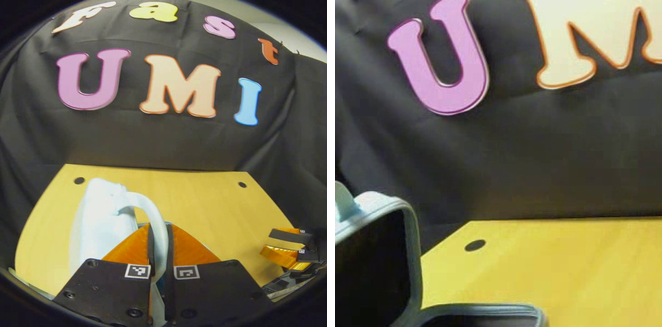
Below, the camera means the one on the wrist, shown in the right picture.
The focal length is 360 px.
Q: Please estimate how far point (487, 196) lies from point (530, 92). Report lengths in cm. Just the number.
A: 31.1
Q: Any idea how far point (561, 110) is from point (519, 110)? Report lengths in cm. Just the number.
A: 9.4
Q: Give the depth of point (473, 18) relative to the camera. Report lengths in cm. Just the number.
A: 72.9
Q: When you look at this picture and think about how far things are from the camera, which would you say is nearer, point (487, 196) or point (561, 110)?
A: point (561, 110)
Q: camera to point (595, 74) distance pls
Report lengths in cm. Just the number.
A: 64.3
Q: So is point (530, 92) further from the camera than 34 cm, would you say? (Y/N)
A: Y.
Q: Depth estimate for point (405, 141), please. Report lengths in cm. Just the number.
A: 92.7
